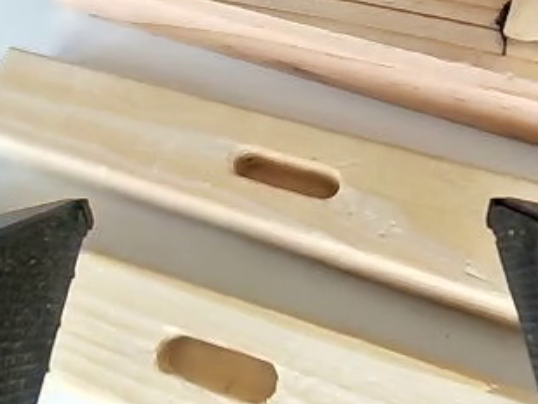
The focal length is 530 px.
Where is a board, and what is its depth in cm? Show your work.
Position in the image: (378, 211)
Opposite edges: (322, 260), (354, 138)
Size in the image = √((354 − 322)² + (260 − 138)²) = 126 px
Actual size ≈ 3.4 cm
Depth = focal length × actual size / size in the image = 530 × 3.4 / 126 = 14.3 cm
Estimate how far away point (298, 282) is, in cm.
14.8
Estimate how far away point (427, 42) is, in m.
0.15
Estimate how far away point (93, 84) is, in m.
0.16
